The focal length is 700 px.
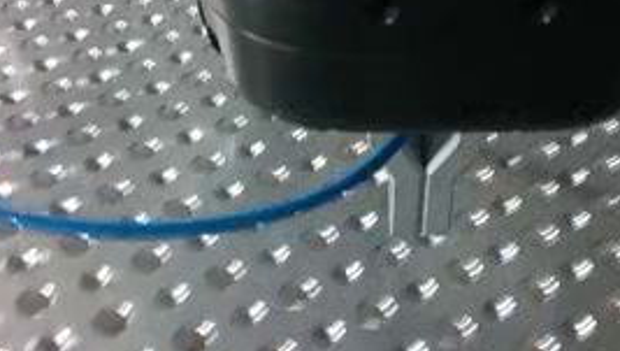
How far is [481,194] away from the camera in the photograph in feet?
0.693

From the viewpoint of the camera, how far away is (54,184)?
20.8cm

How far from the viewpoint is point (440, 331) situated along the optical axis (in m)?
0.174

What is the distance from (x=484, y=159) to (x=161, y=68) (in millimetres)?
116

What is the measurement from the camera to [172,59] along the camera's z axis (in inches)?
10.19

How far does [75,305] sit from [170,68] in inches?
4.00

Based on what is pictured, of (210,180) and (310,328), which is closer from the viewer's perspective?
(310,328)

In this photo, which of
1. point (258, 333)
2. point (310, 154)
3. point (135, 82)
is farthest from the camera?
point (135, 82)

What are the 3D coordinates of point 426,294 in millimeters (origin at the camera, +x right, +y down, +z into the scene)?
(30, 31, 182)

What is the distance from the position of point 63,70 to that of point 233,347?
128mm

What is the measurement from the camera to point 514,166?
221 millimetres

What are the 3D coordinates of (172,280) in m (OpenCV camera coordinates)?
(-0.035, 0.027, 0.184)

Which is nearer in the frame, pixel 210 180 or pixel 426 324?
pixel 426 324

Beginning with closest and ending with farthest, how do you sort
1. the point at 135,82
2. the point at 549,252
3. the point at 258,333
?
1. the point at 258,333
2. the point at 549,252
3. the point at 135,82

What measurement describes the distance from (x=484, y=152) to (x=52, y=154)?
133 mm

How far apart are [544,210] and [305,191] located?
0.072 metres

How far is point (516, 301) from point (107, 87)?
149 mm

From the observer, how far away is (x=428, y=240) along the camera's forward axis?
196 millimetres

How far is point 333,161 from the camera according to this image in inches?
8.65

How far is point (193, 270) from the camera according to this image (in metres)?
0.186

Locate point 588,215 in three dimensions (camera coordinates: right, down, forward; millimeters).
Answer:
(83, 12, 206)

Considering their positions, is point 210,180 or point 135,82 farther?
point 135,82

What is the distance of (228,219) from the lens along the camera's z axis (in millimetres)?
198
